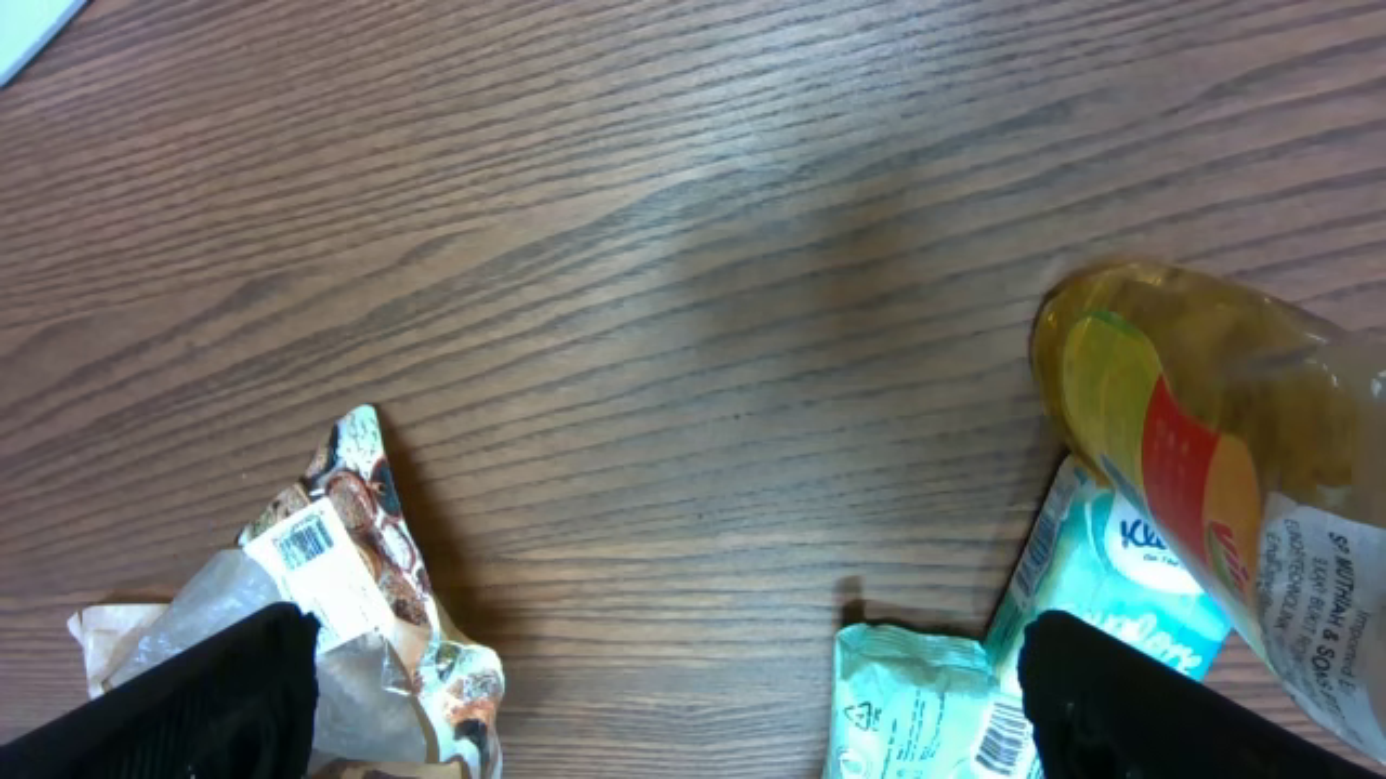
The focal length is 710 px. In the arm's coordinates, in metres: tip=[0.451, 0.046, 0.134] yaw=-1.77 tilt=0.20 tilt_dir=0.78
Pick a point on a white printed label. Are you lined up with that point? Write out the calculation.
White printed label: pixel (1322, 583)
Going straight down, the gripper lands at: (763, 362)
Offset right in the picture: about 0.081 m
Offset up in the picture: about 0.011 m (measured parallel to the ground, though from here the point appears below the landing spot)
Picture right, in the arm's axes = (cos(yaw), sin(yaw)) = (cos(-1.77), sin(-1.77)) = (-0.198, -0.980)
Picture up, in the arm's axes = (-sin(yaw), cos(yaw)) = (0.980, -0.198)
Move = offset right * picture right + offset up * picture up = 0.081 * (-0.198, -0.980) + 0.011 * (0.980, -0.198) = (-0.005, -0.082) m
Goal = tip + move = (0.451, 0.046) + (-0.005, -0.082) = (0.446, -0.036) m
Distance to move = sqrt((-0.005)^2 + (-0.082)^2) = 0.082 m
Lined up (within 0.02 m)? 0.082 >= 0.02, so no
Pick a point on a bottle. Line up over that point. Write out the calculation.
Bottle: pixel (1209, 390)
Going straight down, the gripper lands at: (763, 362)
Offset right in the picture: about 0.085 m
Offset up in the picture: about 0.024 m (measured parallel to the ground, though from here the point appears below the landing spot)
Picture right, in the arm's axes = (cos(yaw), sin(yaw)) = (cos(-1.77), sin(-1.77)) = (-0.198, -0.980)
Picture up, in the arm's axes = (-sin(yaw), cos(yaw)) = (0.980, -0.198)
Move = offset right * picture right + offset up * picture up = 0.085 * (-0.198, -0.980) + 0.024 * (0.980, -0.198) = (0.007, -0.088) m
Goal = tip + move = (0.451, 0.046) + (0.007, -0.088) = (0.458, -0.042) m
Distance to move = sqrt(0.007^2 + (-0.088)^2) = 0.088 m
Lined up before the move (within 0.02 m)? 0.088 >= 0.02, so no
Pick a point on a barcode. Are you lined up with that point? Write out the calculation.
Barcode: pixel (299, 548)
Going straight down, the gripper lands at: (763, 362)
Offset right in the picture: about -0.151 m
Offset up in the picture: about -0.062 m
Picture right, in the arm's axes = (cos(yaw), sin(yaw)) = (cos(-1.77), sin(-1.77)) = (-0.198, -0.980)
Picture up, in the arm's axes = (-sin(yaw), cos(yaw)) = (0.980, -0.198)
Move = offset right * picture right + offset up * picture up = -0.151 * (-0.198, -0.980) + (-0.062) * (0.980, -0.198) = (-0.031, 0.160) m
Goal = tip + move = (0.451, 0.046) + (-0.031, 0.160) = (0.420, 0.206) m
Distance to move = sqrt((-0.031)^2 + 0.160^2) = 0.163 m
Lined up (within 0.02 m)? 0.163 >= 0.02, so no
